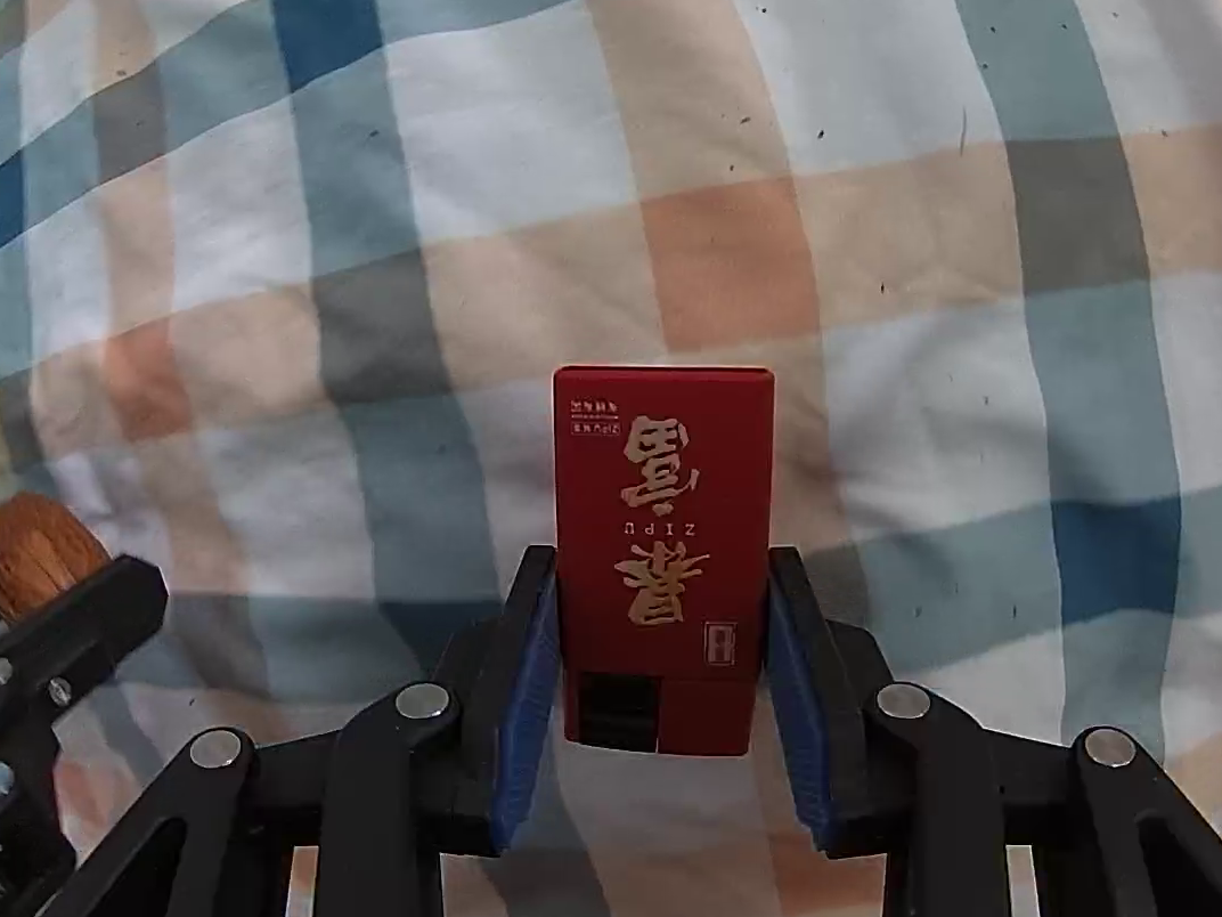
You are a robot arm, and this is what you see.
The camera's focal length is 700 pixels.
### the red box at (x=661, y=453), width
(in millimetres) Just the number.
33

